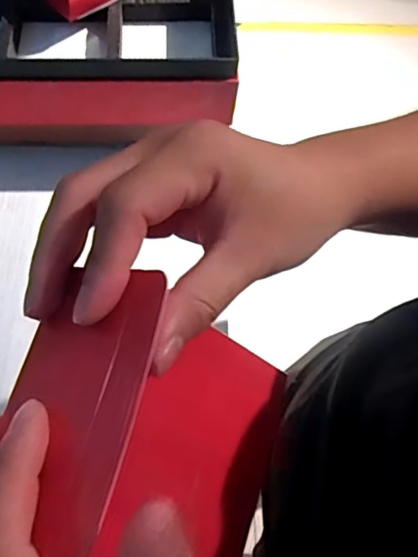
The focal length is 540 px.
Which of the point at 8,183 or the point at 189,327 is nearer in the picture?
the point at 189,327

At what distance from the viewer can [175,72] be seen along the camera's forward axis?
46.9 cm

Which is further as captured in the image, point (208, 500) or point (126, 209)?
point (208, 500)

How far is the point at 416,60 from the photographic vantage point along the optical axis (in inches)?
78.62

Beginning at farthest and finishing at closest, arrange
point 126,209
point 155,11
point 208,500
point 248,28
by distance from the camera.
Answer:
point 248,28, point 155,11, point 208,500, point 126,209

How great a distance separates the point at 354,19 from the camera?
190.2 cm

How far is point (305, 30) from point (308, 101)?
0.325m

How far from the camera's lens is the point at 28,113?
518 millimetres

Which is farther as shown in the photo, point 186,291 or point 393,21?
point 393,21

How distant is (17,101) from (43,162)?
86 mm

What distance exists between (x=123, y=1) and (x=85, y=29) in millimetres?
50

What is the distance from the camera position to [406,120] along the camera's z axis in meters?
0.287

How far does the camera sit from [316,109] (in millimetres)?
2170

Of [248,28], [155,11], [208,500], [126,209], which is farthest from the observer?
[248,28]

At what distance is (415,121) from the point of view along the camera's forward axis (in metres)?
0.286

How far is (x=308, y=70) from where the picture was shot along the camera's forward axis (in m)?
2.020

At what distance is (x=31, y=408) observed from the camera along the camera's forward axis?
0.175 metres

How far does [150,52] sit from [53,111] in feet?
0.435

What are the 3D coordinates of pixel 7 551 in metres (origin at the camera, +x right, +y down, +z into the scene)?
(-0.055, 0.073, 0.150)

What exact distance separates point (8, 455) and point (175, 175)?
0.103 metres

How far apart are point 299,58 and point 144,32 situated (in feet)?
5.166

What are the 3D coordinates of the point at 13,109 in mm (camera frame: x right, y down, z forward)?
(-197, -171, 514)

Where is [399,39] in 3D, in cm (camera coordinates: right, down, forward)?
(68.4, -86.3, 191.5)
